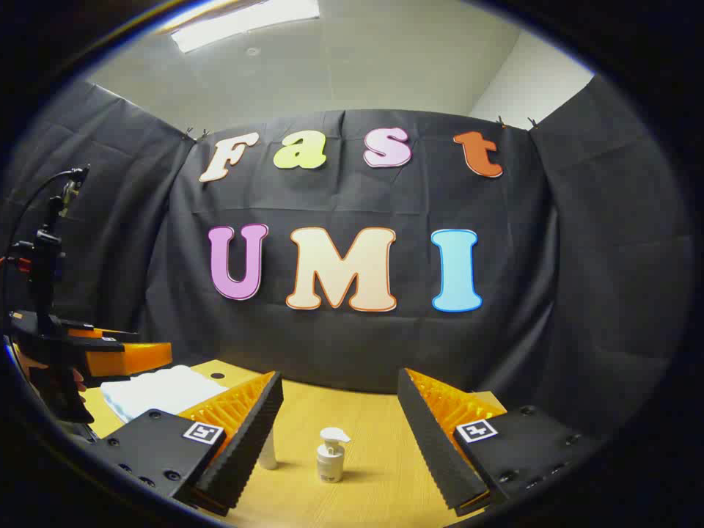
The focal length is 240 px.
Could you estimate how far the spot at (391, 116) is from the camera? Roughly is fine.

roughly 99 centimeters

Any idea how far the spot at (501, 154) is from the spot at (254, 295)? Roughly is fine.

roughly 124 centimeters

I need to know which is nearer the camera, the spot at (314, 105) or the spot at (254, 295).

the spot at (254, 295)

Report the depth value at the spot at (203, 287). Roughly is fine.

roughly 84 centimeters

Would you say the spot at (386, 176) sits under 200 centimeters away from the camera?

yes

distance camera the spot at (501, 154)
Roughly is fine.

roughly 78 centimeters

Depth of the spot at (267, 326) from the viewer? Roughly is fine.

roughly 78 centimeters

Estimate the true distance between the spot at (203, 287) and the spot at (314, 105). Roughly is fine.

roughly 188 centimeters

